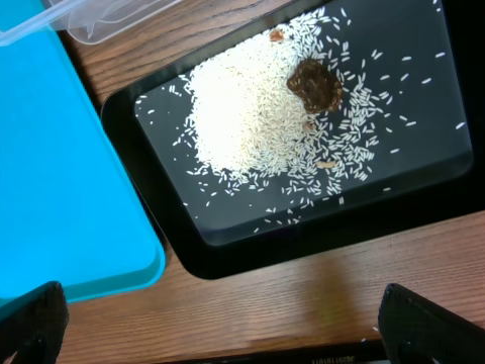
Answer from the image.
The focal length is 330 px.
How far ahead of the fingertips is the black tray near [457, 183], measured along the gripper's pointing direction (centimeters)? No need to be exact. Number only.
17

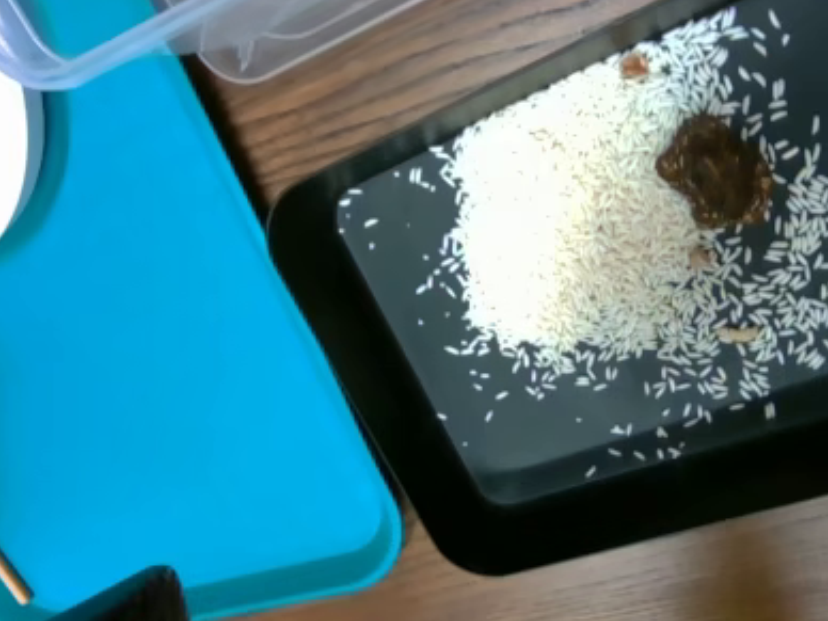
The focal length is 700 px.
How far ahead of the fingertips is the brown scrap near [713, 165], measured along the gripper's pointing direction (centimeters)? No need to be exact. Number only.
17

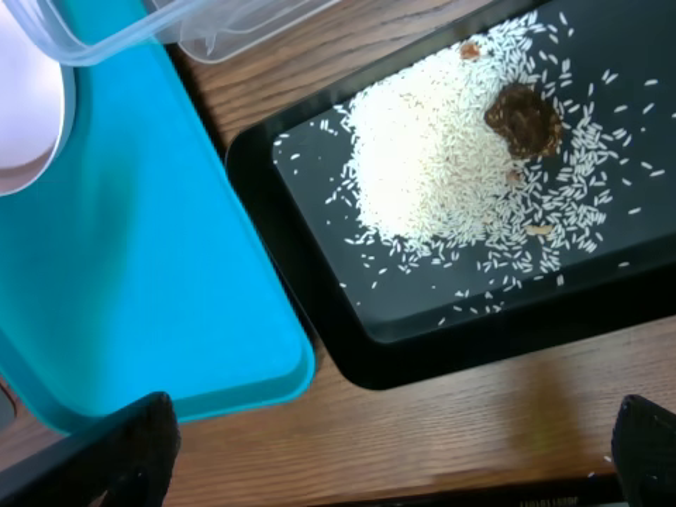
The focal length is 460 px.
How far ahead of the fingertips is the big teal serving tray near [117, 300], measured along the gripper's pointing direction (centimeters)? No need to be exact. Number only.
24

